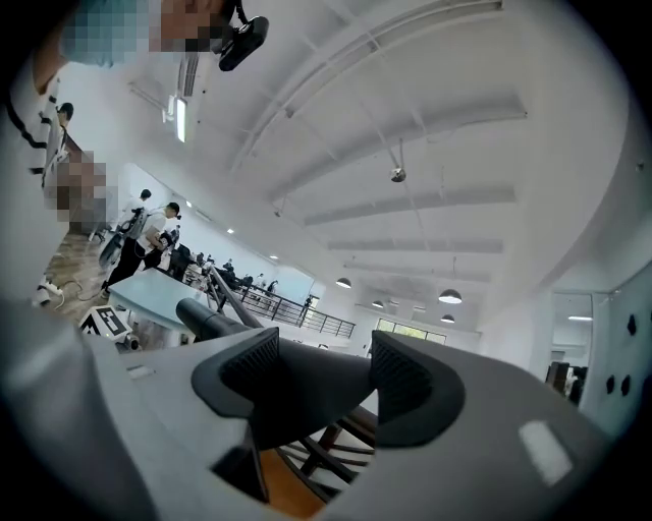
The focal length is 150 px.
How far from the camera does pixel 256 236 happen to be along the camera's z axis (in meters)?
4.735

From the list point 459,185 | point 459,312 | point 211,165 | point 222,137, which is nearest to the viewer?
point 459,185

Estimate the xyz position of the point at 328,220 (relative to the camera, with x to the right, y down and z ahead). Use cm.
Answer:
(14.9, -104.7, 438.2)

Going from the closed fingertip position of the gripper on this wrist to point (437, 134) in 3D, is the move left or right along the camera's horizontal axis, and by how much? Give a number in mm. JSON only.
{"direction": "right", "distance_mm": 1451}

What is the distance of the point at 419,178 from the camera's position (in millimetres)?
2282

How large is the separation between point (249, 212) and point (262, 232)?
769 mm

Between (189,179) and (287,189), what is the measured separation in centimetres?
291.8

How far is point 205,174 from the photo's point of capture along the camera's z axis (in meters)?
3.429

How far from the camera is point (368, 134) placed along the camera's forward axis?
1.950 metres

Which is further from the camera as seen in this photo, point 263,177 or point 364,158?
point 263,177

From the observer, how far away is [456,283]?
401.9 cm

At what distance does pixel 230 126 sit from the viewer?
88.03 inches

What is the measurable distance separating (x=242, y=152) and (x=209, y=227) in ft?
15.734

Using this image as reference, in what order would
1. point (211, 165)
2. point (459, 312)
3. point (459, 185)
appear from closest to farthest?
point (459, 185) → point (211, 165) → point (459, 312)

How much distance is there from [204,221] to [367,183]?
6.904 meters

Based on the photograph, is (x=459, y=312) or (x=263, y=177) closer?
(x=263, y=177)

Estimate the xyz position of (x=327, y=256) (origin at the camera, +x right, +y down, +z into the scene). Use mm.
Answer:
(161, 23, 5967)

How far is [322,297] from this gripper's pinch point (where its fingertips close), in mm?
6186

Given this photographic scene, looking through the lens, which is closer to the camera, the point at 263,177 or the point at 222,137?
the point at 222,137

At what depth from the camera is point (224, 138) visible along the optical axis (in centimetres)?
255.4

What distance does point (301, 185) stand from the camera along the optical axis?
334.3 centimetres

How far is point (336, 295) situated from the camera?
251.29 inches

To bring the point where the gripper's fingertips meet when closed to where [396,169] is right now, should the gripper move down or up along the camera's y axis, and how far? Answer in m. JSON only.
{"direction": "up", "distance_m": 1.079}

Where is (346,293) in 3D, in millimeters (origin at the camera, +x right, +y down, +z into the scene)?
(1028, 1633, 6576)

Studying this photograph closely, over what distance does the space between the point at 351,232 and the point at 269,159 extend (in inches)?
121.88

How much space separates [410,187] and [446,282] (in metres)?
3.716

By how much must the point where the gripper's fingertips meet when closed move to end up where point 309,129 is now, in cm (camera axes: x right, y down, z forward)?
(-22.6, -214.3, 200.4)
